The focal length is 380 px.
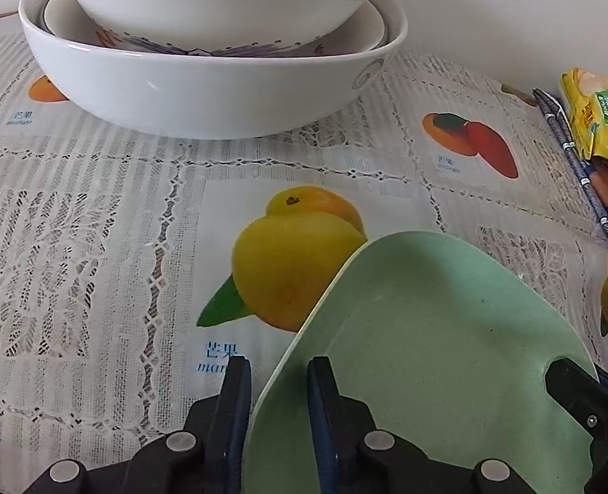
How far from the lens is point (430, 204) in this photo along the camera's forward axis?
0.641 feet

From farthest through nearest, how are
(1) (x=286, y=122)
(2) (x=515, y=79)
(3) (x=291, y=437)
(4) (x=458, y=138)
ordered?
(2) (x=515, y=79) > (4) (x=458, y=138) > (1) (x=286, y=122) > (3) (x=291, y=437)

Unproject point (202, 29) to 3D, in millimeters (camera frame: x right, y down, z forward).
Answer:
(-35, -79, 119)

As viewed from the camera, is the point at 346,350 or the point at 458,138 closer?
the point at 346,350

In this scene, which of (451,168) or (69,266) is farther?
(451,168)

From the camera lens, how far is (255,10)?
11.6 cm

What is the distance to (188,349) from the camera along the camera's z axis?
0.128 meters

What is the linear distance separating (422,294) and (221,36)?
0.130 m

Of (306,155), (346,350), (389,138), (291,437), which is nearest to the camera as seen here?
(291,437)

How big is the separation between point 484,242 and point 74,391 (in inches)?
8.05

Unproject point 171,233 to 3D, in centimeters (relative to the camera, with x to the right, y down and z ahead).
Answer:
(-5.3, -0.6, 14.7)

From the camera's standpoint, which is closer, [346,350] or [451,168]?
[346,350]

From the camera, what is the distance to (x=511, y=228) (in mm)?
208

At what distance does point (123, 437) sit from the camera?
10.7 centimetres

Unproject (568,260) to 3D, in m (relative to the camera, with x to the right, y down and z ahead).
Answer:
(0.179, 0.005, 0.214)

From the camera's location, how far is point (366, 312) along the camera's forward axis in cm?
14.7

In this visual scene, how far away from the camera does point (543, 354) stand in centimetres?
14.9

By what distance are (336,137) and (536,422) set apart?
0.178 metres

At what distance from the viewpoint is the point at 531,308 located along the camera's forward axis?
0.150 meters

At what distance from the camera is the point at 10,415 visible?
0.096 metres

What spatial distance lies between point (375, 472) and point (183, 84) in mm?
126

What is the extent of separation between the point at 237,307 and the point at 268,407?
0.046 metres

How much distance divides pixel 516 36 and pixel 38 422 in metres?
0.460
